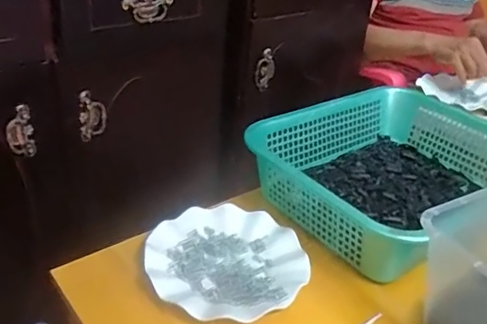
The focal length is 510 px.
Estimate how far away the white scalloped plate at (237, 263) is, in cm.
60.4
